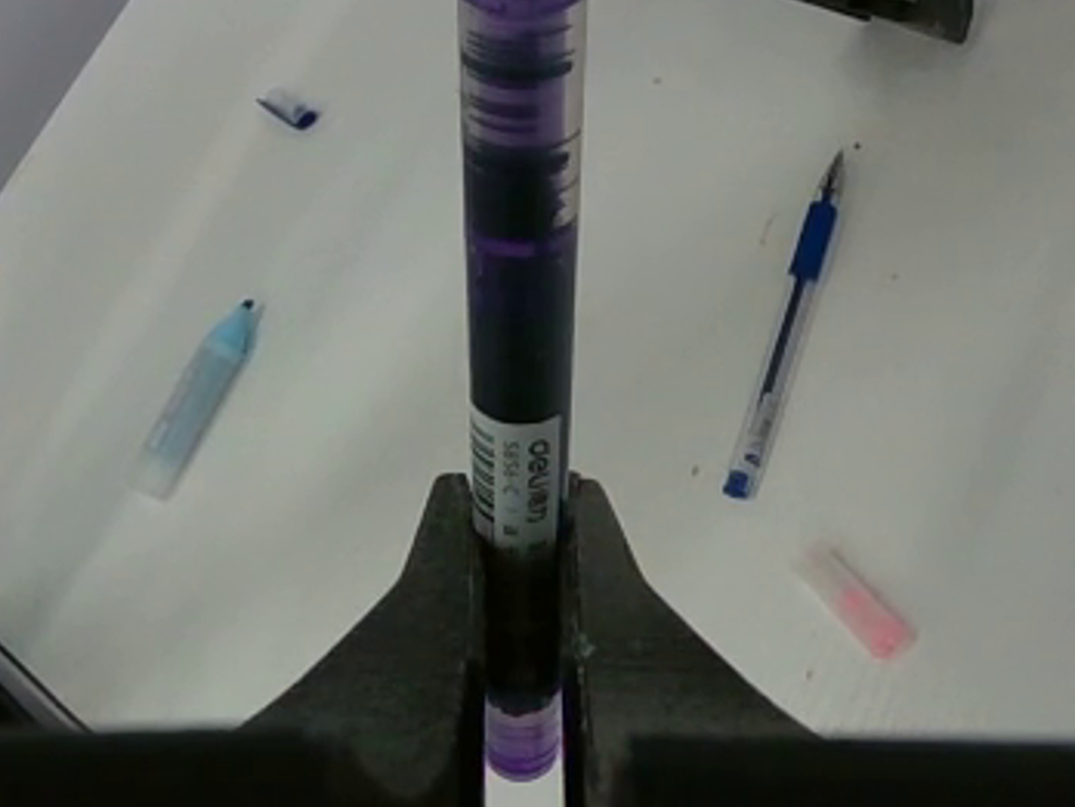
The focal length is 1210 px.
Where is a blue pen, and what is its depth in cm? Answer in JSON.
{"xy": [217, 360], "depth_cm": 57.0}
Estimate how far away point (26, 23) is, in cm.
80.6
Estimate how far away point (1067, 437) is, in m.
0.366
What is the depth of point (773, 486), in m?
0.408
